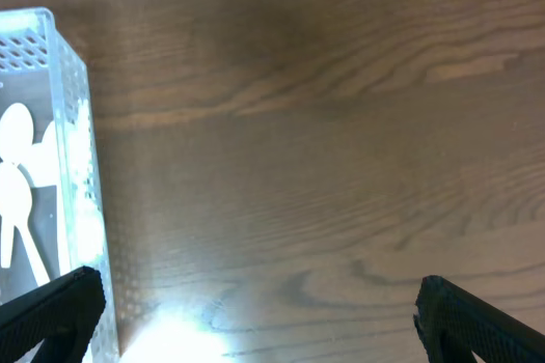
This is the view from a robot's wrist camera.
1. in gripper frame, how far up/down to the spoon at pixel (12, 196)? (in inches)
3.5 in down
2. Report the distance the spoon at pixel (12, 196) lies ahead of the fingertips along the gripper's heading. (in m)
0.225 m
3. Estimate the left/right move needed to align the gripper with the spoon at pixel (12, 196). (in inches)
9.8 in left
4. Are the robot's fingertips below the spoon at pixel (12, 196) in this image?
yes
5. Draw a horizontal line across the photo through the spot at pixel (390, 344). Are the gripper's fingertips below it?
no
